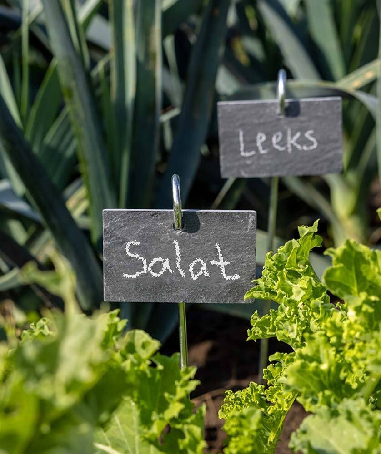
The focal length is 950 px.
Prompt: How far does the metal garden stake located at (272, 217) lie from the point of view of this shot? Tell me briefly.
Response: 82.0 centimetres.

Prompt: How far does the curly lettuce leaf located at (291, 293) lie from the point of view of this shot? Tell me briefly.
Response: 61.6 centimetres.

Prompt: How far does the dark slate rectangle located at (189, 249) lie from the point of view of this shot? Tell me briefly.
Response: 62.8 centimetres.

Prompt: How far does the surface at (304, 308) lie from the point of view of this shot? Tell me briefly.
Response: 61.0 centimetres.

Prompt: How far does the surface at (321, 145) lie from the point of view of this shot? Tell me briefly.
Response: 79.2 centimetres.

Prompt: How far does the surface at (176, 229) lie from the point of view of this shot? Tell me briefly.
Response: 62.5 centimetres.

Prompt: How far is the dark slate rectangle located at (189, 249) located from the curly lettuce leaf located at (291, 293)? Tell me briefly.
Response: About 7.3 centimetres.

